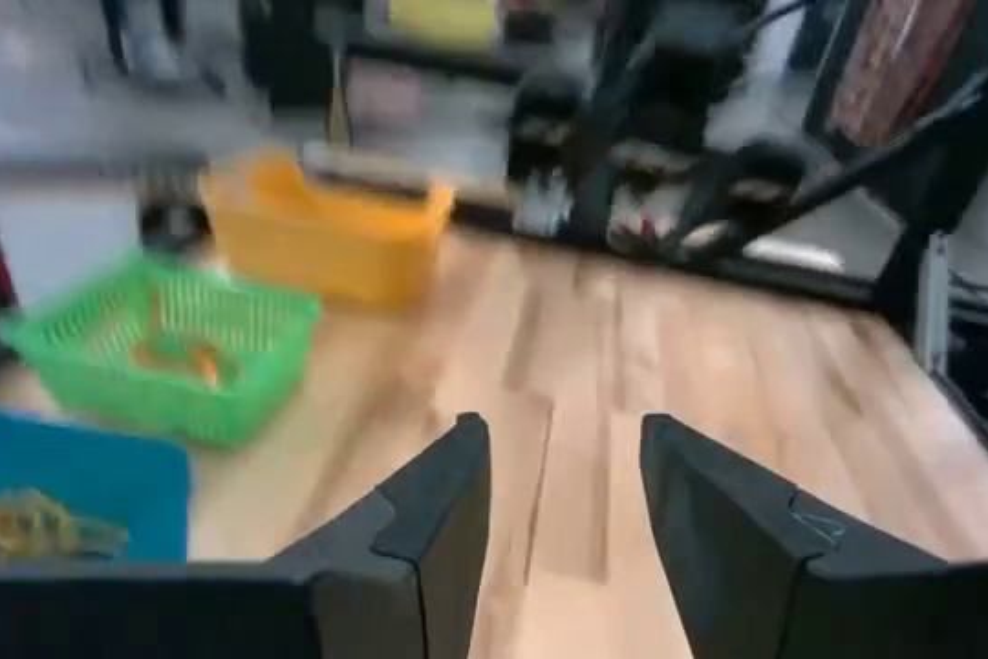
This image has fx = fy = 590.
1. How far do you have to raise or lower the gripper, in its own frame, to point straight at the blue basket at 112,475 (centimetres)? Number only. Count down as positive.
10.4
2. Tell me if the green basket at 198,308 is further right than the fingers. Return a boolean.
false
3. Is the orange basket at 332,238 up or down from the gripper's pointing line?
down
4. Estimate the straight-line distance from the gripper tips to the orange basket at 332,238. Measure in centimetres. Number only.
41.0
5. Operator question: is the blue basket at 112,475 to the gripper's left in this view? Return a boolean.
true
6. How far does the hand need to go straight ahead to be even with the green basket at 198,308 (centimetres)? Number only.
31.1
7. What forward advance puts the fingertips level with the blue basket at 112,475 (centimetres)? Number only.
14.4
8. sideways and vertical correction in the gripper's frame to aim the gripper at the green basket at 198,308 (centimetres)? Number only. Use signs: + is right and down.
(-24.0, 7.2)
